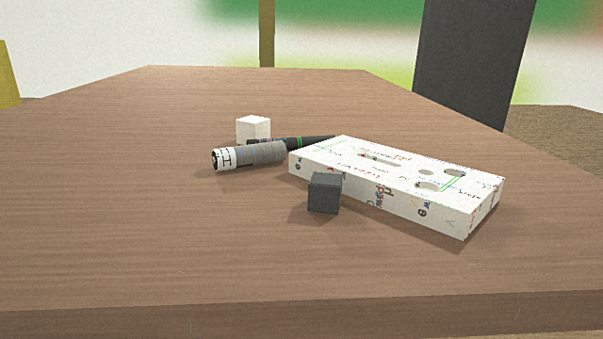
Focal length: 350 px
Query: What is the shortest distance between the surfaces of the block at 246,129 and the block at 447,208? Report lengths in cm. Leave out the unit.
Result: 7.6
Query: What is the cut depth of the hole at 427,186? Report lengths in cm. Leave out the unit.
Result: 0.5
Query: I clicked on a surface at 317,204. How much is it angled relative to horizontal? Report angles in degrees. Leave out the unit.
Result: 90
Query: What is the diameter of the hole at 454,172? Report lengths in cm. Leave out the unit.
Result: 1.8
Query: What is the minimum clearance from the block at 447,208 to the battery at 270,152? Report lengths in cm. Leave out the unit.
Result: 1.7
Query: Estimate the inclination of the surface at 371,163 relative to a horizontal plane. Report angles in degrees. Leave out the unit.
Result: 4
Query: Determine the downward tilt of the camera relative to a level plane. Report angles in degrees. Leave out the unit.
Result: 22
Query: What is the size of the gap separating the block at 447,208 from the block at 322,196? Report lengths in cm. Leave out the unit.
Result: 1.2
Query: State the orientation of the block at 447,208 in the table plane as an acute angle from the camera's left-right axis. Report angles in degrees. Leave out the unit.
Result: 42
